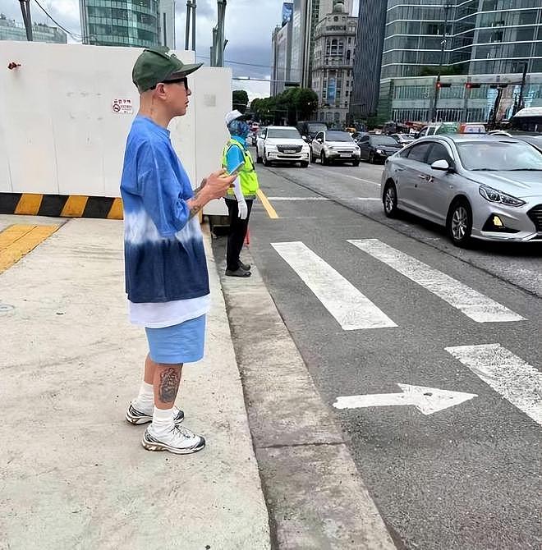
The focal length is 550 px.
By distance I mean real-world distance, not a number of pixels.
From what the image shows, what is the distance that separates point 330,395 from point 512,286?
3.56 meters

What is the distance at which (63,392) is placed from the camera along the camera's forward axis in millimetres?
3371

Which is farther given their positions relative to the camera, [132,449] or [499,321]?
[499,321]

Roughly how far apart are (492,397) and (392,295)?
237 centimetres

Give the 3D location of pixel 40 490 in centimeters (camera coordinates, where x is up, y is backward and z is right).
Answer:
(-98, -249, -105)

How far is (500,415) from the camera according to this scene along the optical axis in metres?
3.46

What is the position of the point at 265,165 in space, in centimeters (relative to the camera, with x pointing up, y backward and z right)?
(511, -2553, -25)

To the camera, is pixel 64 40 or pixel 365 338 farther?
pixel 64 40

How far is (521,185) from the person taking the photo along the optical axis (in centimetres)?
772

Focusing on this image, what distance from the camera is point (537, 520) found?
2531 mm

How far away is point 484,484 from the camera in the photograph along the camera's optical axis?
9.14ft

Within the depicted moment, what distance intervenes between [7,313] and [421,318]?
3672 mm

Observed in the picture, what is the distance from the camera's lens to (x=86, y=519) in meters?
2.33

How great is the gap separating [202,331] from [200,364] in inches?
51.1

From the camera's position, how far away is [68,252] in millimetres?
6480

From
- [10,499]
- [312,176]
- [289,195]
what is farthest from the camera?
[312,176]

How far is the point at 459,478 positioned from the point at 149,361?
1726 mm

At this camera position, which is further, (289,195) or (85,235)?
(289,195)

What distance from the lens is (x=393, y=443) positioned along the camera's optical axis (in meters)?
3.14

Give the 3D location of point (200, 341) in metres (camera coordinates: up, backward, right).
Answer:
(-0.32, -2.69, -0.34)

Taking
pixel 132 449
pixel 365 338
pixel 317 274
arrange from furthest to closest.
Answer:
1. pixel 317 274
2. pixel 365 338
3. pixel 132 449

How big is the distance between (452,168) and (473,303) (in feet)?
11.9

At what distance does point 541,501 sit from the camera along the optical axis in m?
2.66
